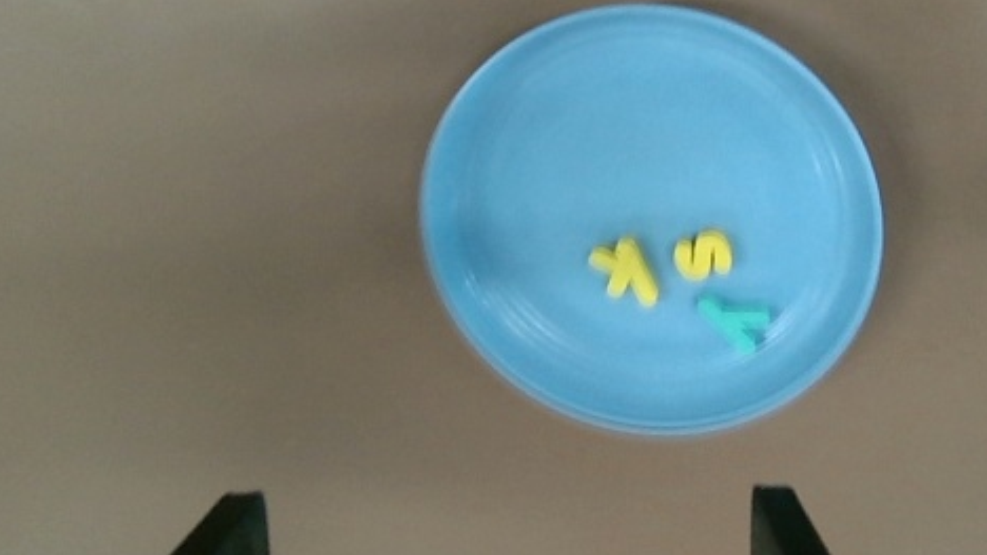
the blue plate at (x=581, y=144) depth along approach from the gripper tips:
8 inches.
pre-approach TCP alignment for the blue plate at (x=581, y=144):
Right by 1 inch, then up by 3 inches.
